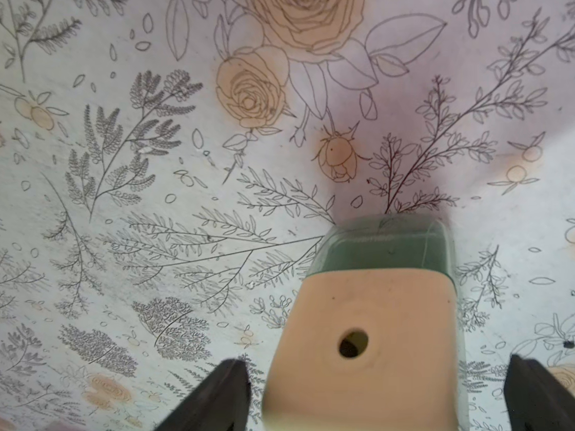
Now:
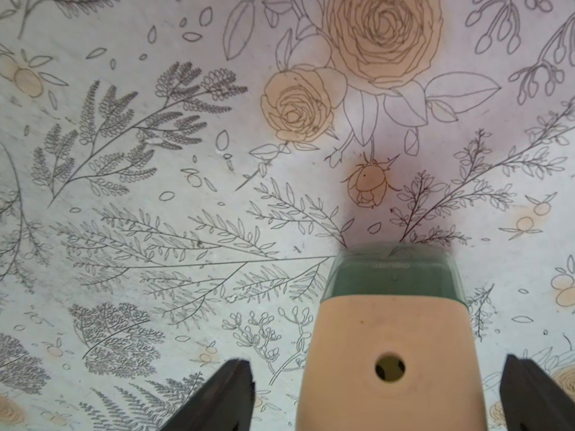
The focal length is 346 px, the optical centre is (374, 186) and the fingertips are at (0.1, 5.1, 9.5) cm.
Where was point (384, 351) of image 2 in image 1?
[350, 327]
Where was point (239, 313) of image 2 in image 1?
[261, 298]
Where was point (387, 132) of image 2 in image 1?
[340, 100]
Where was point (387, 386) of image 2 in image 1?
[347, 363]
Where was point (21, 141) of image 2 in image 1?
[53, 169]
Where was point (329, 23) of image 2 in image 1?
out of view
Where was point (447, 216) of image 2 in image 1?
[426, 178]
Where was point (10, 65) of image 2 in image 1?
[25, 106]
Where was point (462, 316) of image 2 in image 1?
[440, 286]
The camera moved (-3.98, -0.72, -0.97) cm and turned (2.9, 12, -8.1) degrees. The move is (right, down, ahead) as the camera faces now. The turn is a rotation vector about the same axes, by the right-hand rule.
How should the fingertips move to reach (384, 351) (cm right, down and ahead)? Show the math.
Same point in image 1: (350, 327)
Lens distortion: small
Corrected for the turn = (350, 327) rotated by (-2.9, -12, 8.1) degrees = (251, 344)
Shift in x = 251 - 384 = -133 px
Pixels from centre = 251 - 374 = -123 px
Depth = (focal length * move right - pixels from centre * move ahead) / shift = (346 * (-3.98) - (-123) * (-0.97)) / (-133) = (-1377.08 - 119.31) / (-133) = -1496.39 / (-133) = 11.3 cm
Right of the camera ~ 0.3 cm
Down from the camera ~ 5.0 cm
From the fingertips = (right, down, depth) - fingertips = (0.3, 5.0, 11.3) - (0.1, 5.1, 9.5) = (0.2, -0.1, 1.8) cm
Between the fingers? no
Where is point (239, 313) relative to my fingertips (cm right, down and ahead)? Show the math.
Same point in image 1: (261, 298)
Lens distortion: small
Corrected for the turn = (261, 298) rotated by (-2.9, -12, 8.1) degrees = (152, 306)
Shift in x = 152 - 239 = -87 px
Pixels from centre = 152 - 374 = -222 px
Depth = (focal length * move right - pixels from centre * move ahead) / shift = (346 * (-3.98) - (-222) * (-0.97)) / (-87) = (-1377.08 - 215.34) / (-87) = -1592.42 / (-87) = 18.3 cm
Right of the camera ~ -7.2 cm
Down from the camera ~ 6.3 cm
From the fingertips = (right, down, depth) - fingertips = (-7.2, 6.3, 18.3) - (0.1, 5.1, 9.5) = (-7.3, 1.2, 8.8) cm
Between the fingers? no
